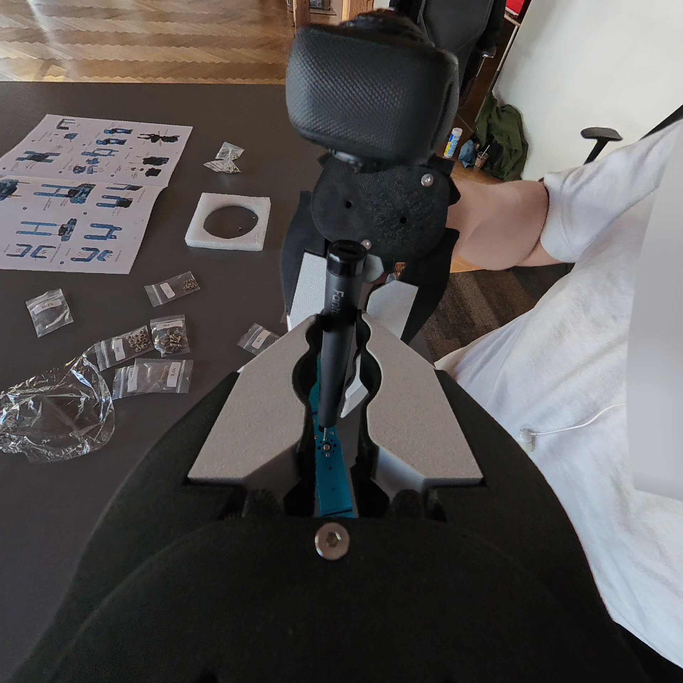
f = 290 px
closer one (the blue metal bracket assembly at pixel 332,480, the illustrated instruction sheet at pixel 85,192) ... the blue metal bracket assembly
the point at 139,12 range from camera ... 375.4 cm
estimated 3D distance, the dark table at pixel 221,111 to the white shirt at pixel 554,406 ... 84.8 cm
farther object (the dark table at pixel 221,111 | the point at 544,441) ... the dark table at pixel 221,111
